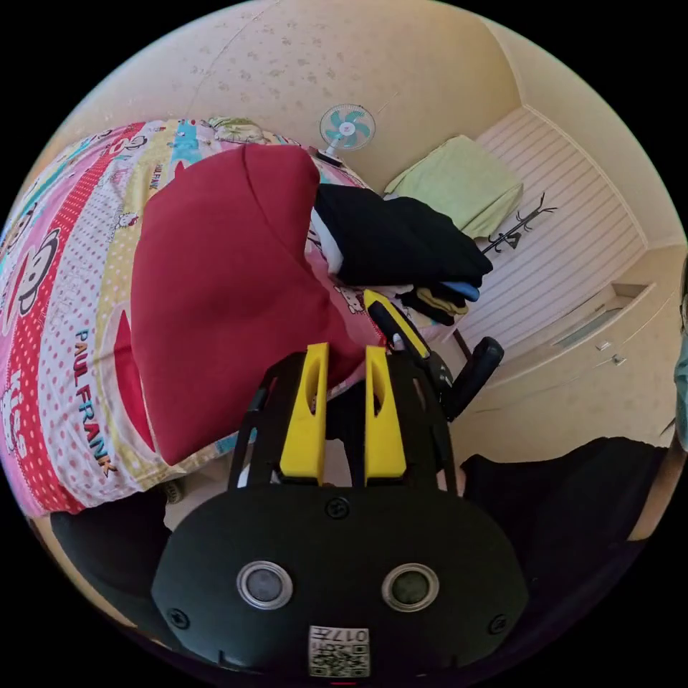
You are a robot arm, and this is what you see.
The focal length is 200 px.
Input: Could you estimate how far the surface at (x=293, y=444) is from the camera? A rough figure will do. Reply in plain English.
Output: The depth is 68 millimetres.
Input: If I'm looking through this camera, how far away is the surface at (x=403, y=456)? A rough figure will do. Reply in plain English.
Output: Roughly 65 millimetres.
Input: What's the as-the-crow-flies distance from the surface at (x=400, y=211) to the surface at (x=403, y=456)? A rough figure will do. Reply in plain English.
Output: Around 648 millimetres.
Input: How far do you reckon the surface at (x=293, y=444) is from the surface at (x=379, y=244)? A rough figure will do. Reply in plain English.
Output: 442 millimetres or so.
